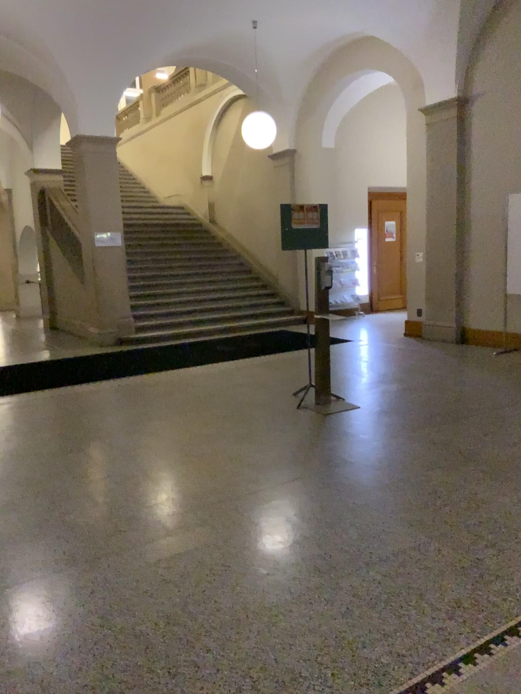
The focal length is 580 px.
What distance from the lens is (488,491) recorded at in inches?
127

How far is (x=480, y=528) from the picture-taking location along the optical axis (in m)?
2.83

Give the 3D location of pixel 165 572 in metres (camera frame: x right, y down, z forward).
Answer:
(-0.41, 1.03, 2.56)

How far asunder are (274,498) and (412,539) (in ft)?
2.75

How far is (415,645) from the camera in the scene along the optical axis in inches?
80.0

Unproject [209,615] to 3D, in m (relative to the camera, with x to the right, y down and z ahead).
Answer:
(-0.19, 1.07, 2.24)

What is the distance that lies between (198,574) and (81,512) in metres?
1.00

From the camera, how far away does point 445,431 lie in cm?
433

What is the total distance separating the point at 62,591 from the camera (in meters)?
2.46

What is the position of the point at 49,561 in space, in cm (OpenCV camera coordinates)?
(-98, 104, 271)

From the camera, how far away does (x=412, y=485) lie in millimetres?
3383

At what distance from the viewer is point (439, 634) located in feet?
6.81

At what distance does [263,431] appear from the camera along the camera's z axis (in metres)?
4.55

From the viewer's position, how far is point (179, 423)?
4.88 metres

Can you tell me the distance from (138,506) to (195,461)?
2.46 feet

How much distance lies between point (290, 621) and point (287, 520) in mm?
839
